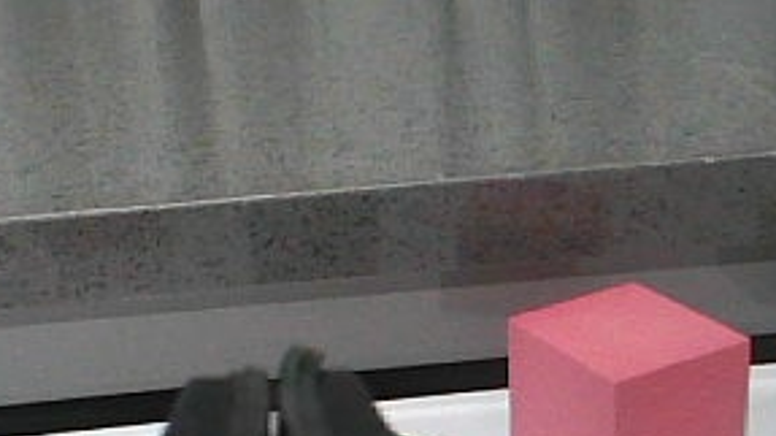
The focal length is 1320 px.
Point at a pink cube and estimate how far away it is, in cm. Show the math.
Position in the image: (631, 383)
Opposite edges: (512, 407), (744, 407)
Size in pixels = 744 − 512 = 232 px
True size ≈ 8.2 cm
Distance from the camera = focal length × true size / size in pixels = 1320 × 8.2 / 232 = 46.7 cm
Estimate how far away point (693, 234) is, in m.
0.548
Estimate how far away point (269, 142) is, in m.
0.599
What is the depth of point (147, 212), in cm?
52.9
